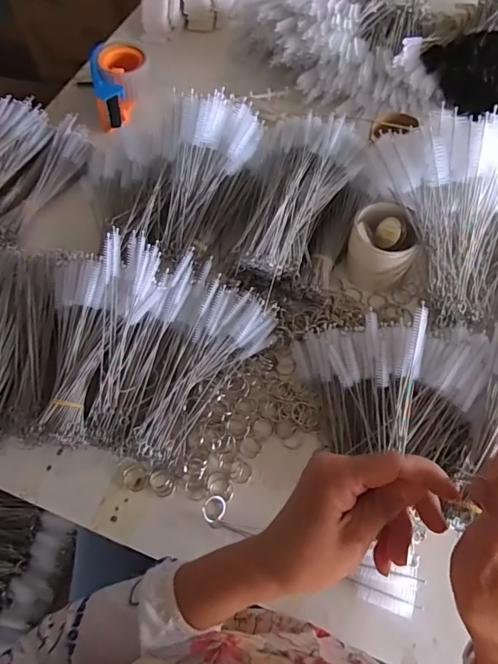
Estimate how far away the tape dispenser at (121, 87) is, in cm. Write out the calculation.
Opposite edges: (113, 42), (122, 125)
Physical size: about 13.9 cm
Size in pixels = sqrt((122 - 113)^2 + (125 - 42)^2) = 83 px
Focal length: about 440 px
Distance from the camera = focal length * physical size / size in pixels = 440 * 13.9 / 83 = 73.7 cm
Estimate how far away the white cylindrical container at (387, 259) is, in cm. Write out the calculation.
Opposite edges: (380, 202), (380, 292)
Physical size: about 11.1 cm
Size in pixels = 292 - 202 = 90 px
Distance from the camera = focal length * physical size / size in pixels = 440 * 11.1 / 90 = 54.3 cm
